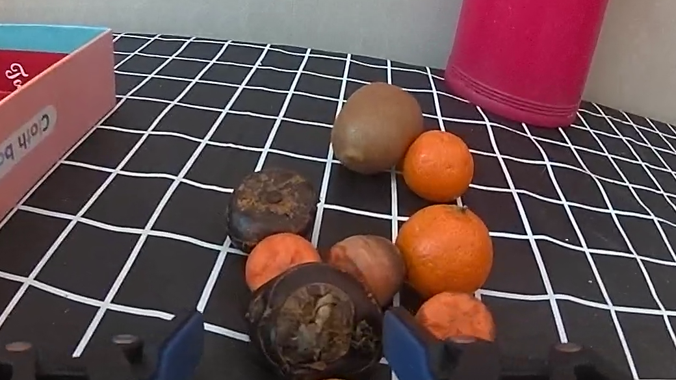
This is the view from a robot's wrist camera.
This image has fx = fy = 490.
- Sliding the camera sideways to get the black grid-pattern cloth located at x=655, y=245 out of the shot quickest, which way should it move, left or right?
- Left.
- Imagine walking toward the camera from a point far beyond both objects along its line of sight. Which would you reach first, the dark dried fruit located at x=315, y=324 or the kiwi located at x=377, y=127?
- The kiwi.
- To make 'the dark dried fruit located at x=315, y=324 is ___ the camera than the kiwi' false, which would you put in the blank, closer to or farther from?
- Farther from.
